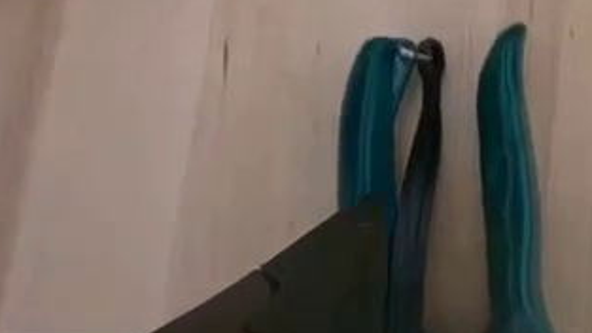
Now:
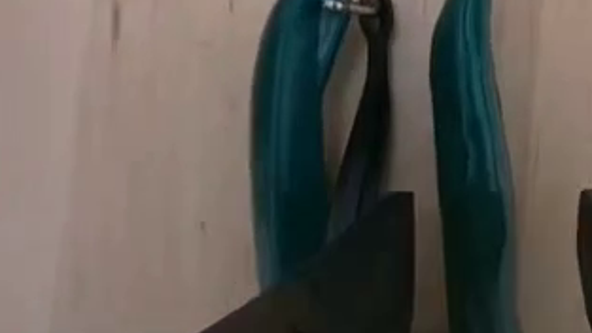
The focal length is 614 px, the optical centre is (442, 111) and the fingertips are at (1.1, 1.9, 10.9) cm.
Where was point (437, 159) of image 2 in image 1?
[481, 170]
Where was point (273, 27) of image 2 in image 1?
[359, 67]
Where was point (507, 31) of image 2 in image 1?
[534, 75]
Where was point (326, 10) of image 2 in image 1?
[399, 56]
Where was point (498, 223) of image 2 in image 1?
[529, 218]
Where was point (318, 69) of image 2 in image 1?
[393, 99]
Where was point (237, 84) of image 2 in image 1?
[323, 110]
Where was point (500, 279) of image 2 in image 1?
[525, 261]
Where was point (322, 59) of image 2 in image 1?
[395, 92]
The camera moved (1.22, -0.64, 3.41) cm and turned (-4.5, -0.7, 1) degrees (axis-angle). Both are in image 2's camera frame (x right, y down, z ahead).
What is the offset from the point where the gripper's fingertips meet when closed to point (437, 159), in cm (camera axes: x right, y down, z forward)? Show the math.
Match in image 1: (481, 170)
Lens distortion: small
Corrected for the turn = (481, 170) rotated by (4.5, 0.7, -1) degrees = (489, 121)
Parallax in x = 489 − 437 = 52 px
Pixels from centre = 489 − 442 = 47 px
Depth = (focal length × move right − pixels from centre × move ahead) ÷ parallax = (614 × 1.22 − 47 × 3.41) ÷ 52 = (749.08 − 160.27) ÷ 52 = 588.81 ÷ 52 = 11.3 cm
Right of the camera = (x − centre x) × depth ÷ focal length = (437 − 442) × 11.3 ÷ 614 = -0.1 cm
Down from the camera = (y − centre y) × depth ÷ focal length = (159 − 111) × 11.3 ÷ 614 = 0.9 cm
Offset = (right, down, depth) − fingertips = (-0.1, 0.9, 11.3) − (1.1, 1.9, 10.9) = (-1.2, -1.0, 0.4) cm
Between the fingers? maybe
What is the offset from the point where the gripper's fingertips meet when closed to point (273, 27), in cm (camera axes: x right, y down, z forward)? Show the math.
Match in image 1: (359, 67)
Lens distortion: small
Corrected for the turn = (359, 67) rotated by (4.5, 0.7, -1) degrees = (365, 20)
Parallax in x = 365 − 273 = 92 px
Pixels from centre = 365 − 442 = -77 px
Depth = (focal length × move right − pixels from centre × move ahead) ÷ parallax = (614 × 1.22 − (-77) × 3.41) ÷ 92 = (749.08 − (-262.57)) ÷ 92 = 1011.65 ÷ 92 = 11.0 cm
Right of the camera = (x − centre x) × depth ÷ focal length = (273 − 442) × 11.0 ÷ 614 = -3.0 cm
Down from the camera = (y − centre y) × depth ÷ focal length = (27 − 111) × 11.0 ÷ 614 = -1.5 cm
Offset = (right, down, depth) − fingertips = (-3.0, -1.5, 11.0) − (1.1, 1.9, 10.9) = (-4.1, -3.4, 0.1) cm
Between the fingers? no
